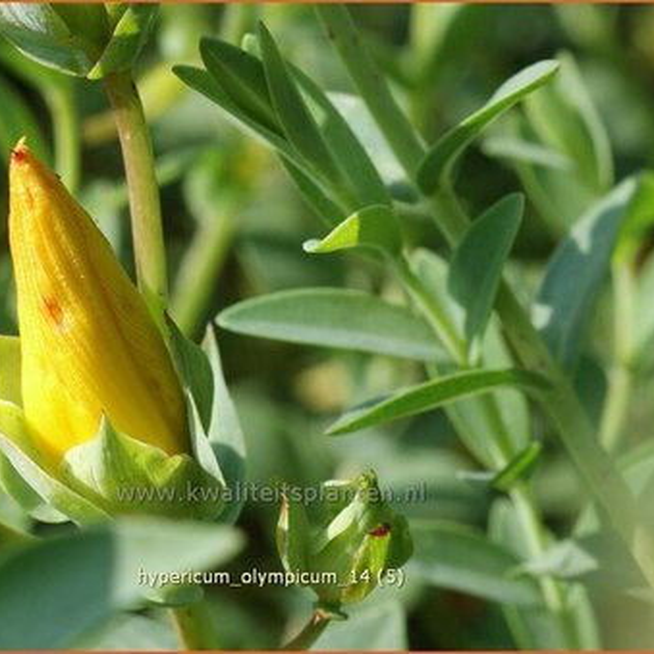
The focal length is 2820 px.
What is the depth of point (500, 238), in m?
0.186
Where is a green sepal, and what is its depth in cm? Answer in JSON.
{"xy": [141, 477], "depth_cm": 17.1}
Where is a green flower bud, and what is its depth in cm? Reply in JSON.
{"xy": [344, 541], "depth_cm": 17.4}
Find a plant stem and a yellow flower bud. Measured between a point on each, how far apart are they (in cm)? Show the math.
Plant stem: at (510, 313), depth ≈ 19.0 cm
Yellow flower bud: at (83, 327), depth ≈ 16.8 cm
Offset in the image plane ≈ 2.7 cm
Depth offset = 19.0 - 16.8 = 2.2 cm
Total distance = √(offset in the image plane² + depth offset²) = √(2.7² + 2.2²) = 3.5 cm
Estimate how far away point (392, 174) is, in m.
0.192
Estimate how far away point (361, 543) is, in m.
0.173
